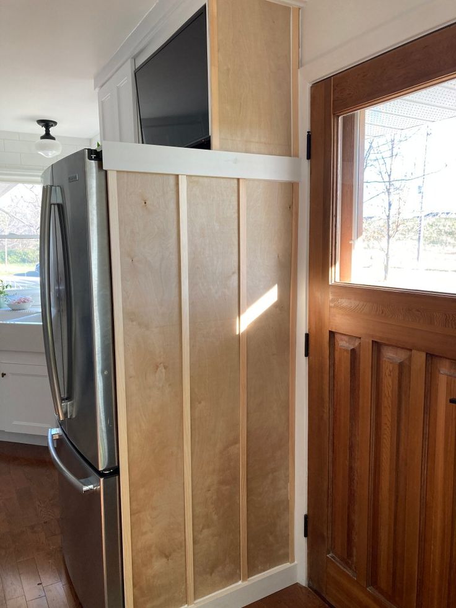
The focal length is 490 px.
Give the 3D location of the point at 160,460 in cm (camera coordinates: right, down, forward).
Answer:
(-24, 56, 173)

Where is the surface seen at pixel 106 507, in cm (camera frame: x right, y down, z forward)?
(-41, 69, 165)

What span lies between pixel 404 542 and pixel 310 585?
0.65 meters

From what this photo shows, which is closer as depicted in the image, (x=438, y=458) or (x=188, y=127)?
(x=438, y=458)

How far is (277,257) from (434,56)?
32.9 inches

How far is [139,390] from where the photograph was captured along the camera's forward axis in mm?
1662

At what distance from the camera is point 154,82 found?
2162 millimetres

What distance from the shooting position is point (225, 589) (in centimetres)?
191

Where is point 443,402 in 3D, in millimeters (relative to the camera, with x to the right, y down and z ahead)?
(633, 289, 1426)

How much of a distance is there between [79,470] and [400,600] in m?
1.20

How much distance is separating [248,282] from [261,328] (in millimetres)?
189

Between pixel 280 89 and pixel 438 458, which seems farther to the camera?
pixel 280 89

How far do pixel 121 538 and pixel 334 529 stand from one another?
816mm

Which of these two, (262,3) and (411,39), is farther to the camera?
(262,3)

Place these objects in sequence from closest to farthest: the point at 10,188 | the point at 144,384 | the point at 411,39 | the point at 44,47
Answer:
the point at 411,39 → the point at 144,384 → the point at 44,47 → the point at 10,188

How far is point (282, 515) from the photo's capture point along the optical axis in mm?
2027

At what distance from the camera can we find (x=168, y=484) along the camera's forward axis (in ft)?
5.74

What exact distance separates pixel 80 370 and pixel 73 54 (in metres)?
1.68

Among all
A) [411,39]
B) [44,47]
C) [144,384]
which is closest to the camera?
[411,39]

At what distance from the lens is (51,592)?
204 centimetres

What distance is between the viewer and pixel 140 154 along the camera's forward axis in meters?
1.57

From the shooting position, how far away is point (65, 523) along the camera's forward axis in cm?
211

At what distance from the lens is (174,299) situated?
5.54 feet
